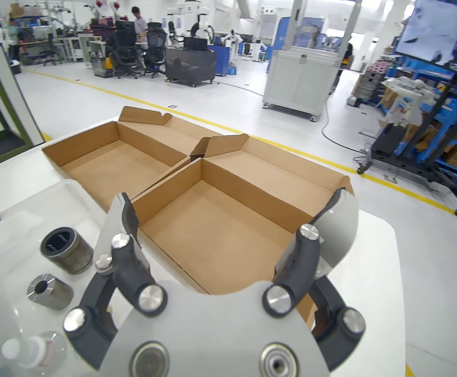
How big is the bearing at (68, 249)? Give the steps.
True span ≈ 8.1 cm
Edges: (47, 234), (90, 265)
Apparent span = √((90 − 47)² + (265 − 234)²) = 53 px
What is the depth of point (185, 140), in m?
0.57
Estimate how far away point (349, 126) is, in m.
2.45
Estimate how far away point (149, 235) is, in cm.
33.2
